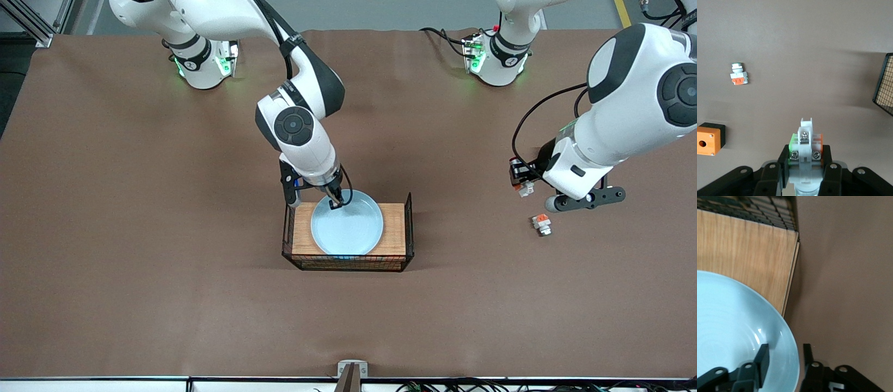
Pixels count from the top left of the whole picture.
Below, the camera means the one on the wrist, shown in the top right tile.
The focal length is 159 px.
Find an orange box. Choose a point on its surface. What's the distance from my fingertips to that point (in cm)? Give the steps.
Where the fingertips would meet: at (806, 159), depth ≈ 16.4 cm
Orange box: at (706, 139), depth ≈ 46.9 cm
Forward = object depth − fingertip depth = 46.9 − 16.4 = 30.5 cm
Right of the fingertips ≈ -32.1 cm
Down from the fingertips ≈ 5.7 cm
Total distance = √(forward² + right² + down²) = √(30.5² + (-32.1)² + 5.7²) = 44.6 cm
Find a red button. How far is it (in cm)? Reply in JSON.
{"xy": [804, 152], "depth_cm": 13.2}
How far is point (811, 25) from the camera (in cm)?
45.0
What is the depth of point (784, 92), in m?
0.50
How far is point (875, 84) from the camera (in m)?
0.50
